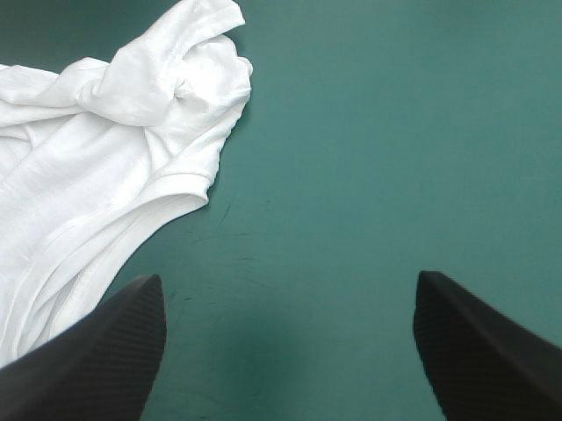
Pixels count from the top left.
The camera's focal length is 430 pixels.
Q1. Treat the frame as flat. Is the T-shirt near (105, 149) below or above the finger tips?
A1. above

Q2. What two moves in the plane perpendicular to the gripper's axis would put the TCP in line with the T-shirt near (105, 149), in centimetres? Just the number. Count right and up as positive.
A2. [-15.8, -3.0]

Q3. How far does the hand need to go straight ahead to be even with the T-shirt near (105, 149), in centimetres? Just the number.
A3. 27.2

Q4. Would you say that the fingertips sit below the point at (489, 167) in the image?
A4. yes

